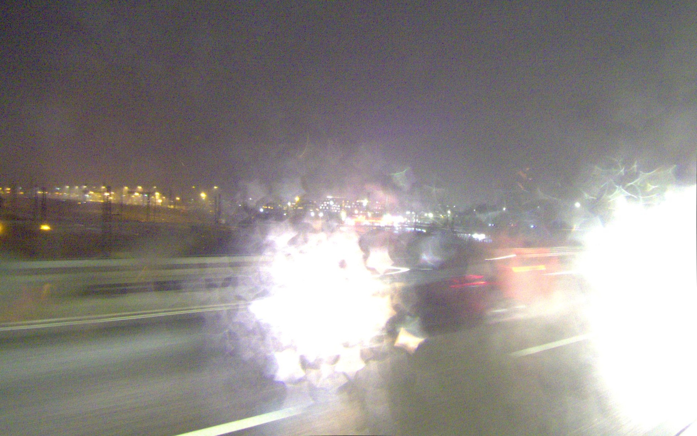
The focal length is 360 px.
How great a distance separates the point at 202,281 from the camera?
23.2 feet

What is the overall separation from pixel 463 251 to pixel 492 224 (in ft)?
34.2

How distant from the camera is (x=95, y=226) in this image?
817 centimetres

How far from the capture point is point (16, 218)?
7.50 m

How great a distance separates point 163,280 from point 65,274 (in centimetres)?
165

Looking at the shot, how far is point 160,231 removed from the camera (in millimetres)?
8770

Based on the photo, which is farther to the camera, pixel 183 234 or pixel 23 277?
pixel 183 234

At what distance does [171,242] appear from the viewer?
8.87m

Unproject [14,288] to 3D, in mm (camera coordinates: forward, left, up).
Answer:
(5895, 5558, -1072)

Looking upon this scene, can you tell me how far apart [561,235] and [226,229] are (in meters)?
17.2

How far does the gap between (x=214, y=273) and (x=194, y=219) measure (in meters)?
1.94

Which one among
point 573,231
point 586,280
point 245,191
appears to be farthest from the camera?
point 245,191

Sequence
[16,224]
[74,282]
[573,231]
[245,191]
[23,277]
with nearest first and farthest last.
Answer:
1. [23,277]
2. [74,282]
3. [16,224]
4. [573,231]
5. [245,191]

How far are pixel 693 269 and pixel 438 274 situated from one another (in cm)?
1295

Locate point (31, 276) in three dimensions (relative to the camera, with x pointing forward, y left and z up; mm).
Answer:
(5344, 4787, -800)

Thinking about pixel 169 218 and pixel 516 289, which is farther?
pixel 169 218

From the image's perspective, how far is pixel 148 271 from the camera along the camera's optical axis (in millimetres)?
6012

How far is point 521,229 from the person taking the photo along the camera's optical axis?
16.5m

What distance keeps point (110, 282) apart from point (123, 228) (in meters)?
2.19

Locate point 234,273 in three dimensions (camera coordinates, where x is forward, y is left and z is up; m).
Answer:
(7.83, 2.56, -1.11)

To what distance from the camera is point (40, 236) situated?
7.70 meters

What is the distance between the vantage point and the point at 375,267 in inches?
188
